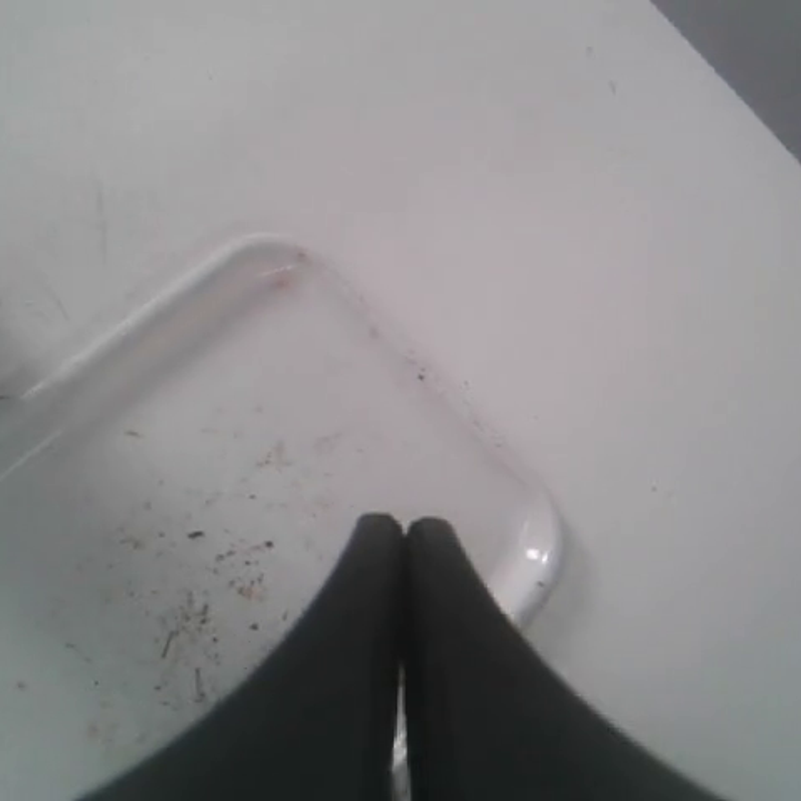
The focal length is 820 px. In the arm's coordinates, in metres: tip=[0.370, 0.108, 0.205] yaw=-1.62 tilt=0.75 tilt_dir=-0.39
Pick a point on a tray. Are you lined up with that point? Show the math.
Tray: at (104, 541)
Where the gripper would land if it went straight down: (228, 625)
Gap right in the image ≈ -0.045 m
Gap up in the image ≈ 0.028 m
Image right, in the arm's axes = (cos(yaw), sin(yaw)) = (cos(-1.62), sin(-1.62)) = (-0.049, -0.999)
Image up, in the arm's axes = (-sin(yaw), cos(yaw)) = (0.999, -0.049)
Move = gap right × image right + gap up × image up = -0.045 × (-0.049, -0.999) + 0.028 × (0.999, -0.049) = (0.030, 0.044) m
Target = tip + move = (0.370, 0.108) + (0.030, 0.044) = (0.400, 0.152) m
Distance to move = √(0.030² + 0.044²) = 0.053 m
Lined up (within 0.02 m)? 0.053 ≥ 0.02, so no
